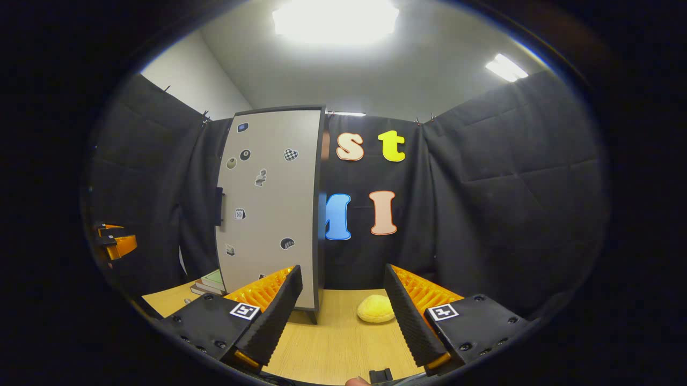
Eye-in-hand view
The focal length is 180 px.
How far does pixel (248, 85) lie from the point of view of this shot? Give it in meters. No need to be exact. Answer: 1.77 m or so.
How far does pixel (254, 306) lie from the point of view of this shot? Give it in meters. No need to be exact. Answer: 0.06 m or so.
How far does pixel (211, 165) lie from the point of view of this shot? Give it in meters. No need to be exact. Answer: 0.70 m or so.
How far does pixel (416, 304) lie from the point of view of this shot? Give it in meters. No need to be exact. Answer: 0.08 m or so.
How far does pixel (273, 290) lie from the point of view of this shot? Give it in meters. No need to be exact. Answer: 0.09 m or so.
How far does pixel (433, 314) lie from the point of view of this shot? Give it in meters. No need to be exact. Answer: 0.06 m or so.
